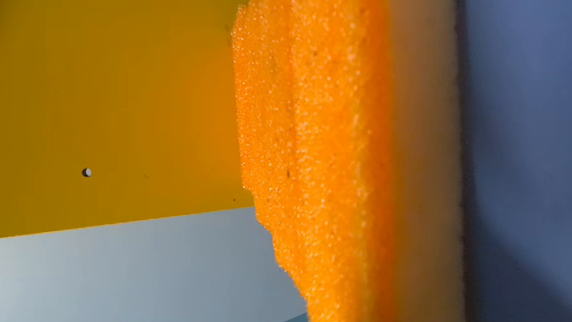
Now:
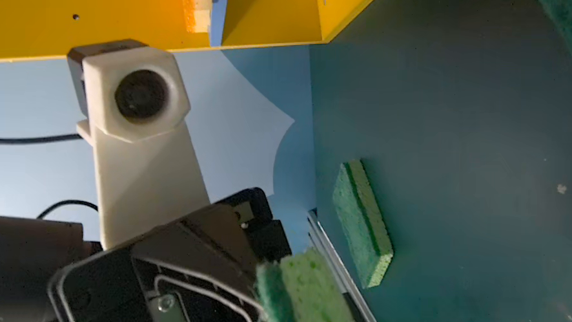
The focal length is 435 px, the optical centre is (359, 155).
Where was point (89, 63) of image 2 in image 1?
moved
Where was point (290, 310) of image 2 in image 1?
moved
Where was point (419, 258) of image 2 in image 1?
out of view
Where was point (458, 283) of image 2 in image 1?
out of view
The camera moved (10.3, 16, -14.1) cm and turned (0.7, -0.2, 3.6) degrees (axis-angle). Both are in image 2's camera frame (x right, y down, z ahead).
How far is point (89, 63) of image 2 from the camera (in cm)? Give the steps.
Same point in image 1: it moved, so can't triangulate
Estimated depth ≈ 16.1 cm
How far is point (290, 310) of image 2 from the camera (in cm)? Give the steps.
Same point in image 1: it moved, so can't triangulate
Estimated depth ≈ 10.5 cm
